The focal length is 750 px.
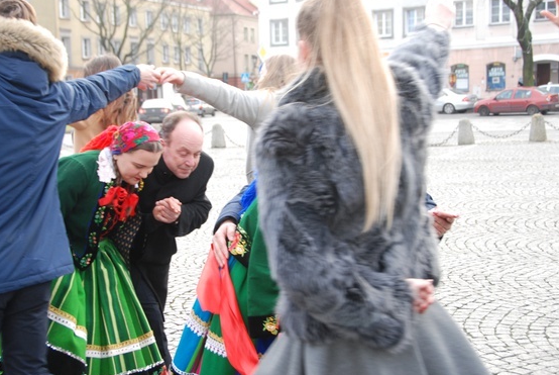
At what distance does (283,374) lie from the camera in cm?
224

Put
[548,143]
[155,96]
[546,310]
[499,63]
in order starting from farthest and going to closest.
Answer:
[155,96] → [499,63] → [548,143] → [546,310]

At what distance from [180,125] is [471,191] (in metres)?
8.63

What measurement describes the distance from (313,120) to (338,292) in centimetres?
48

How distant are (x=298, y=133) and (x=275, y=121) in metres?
0.08

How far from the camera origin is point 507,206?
10.1 meters

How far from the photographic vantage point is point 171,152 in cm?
376

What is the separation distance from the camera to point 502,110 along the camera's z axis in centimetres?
3609

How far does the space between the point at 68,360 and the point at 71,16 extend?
57875 mm

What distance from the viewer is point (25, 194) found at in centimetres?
279

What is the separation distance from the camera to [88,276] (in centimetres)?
347

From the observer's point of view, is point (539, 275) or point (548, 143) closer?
point (539, 275)

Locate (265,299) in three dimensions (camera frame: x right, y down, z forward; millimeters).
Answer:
(-56, 457, 3038)

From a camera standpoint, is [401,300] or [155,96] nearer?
[401,300]

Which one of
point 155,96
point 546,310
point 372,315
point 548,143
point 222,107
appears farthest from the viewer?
point 155,96

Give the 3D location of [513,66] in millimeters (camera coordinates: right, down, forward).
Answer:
(14702, -7621, 47495)

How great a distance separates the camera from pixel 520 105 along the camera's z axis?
35.5 meters

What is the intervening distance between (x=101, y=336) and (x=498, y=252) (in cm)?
507

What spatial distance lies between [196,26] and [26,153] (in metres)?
68.3

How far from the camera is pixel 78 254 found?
135 inches

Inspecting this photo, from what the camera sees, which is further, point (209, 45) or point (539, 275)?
point (209, 45)

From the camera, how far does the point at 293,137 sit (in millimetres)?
2078

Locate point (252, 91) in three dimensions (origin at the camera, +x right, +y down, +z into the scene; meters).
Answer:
(-0.12, -0.44, 3.41)
